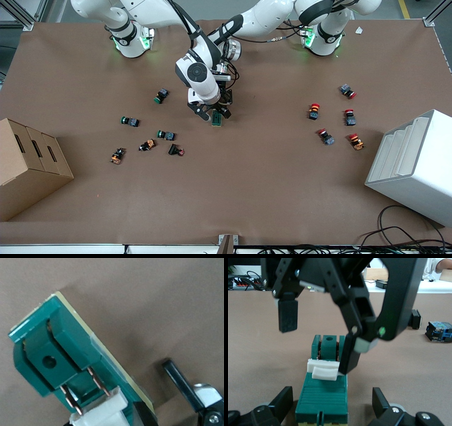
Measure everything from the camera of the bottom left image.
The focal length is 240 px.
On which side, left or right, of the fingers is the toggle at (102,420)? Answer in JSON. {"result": "right"}
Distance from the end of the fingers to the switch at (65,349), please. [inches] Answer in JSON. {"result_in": 1.9}
